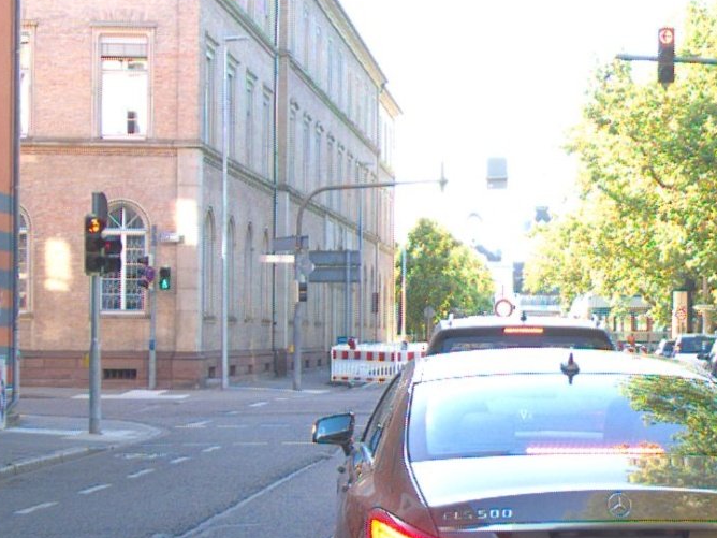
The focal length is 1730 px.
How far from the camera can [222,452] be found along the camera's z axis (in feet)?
76.0

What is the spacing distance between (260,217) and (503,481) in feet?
161

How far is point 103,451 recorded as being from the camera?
2399cm

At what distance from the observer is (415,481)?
5.81 m

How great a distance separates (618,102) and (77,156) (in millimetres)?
30194

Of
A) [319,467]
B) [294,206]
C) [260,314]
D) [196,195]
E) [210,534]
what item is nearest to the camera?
[210,534]

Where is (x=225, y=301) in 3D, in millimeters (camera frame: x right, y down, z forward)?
(-3362, 794, 45233)

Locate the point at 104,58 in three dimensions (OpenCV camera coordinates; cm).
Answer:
(-639, -509, 4567)

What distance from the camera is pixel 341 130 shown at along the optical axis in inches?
2859

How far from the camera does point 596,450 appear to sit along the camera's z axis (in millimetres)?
6040

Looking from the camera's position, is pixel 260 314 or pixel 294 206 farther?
pixel 294 206

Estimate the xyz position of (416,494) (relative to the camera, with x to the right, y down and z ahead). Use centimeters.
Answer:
(19, 71, 572)

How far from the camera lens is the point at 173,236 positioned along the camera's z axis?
44.9 metres

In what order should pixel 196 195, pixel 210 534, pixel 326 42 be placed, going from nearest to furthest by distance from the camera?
pixel 210 534
pixel 196 195
pixel 326 42

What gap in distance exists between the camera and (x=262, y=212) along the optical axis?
54739 millimetres

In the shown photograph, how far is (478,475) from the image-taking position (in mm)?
5735

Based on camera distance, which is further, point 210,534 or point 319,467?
point 319,467

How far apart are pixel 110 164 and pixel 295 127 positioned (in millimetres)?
15550

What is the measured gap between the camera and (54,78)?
45646 millimetres

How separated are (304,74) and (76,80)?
1674 centimetres

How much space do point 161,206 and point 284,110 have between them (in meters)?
13.1

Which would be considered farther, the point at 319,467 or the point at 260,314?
the point at 260,314

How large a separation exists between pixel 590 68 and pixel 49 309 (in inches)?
1265
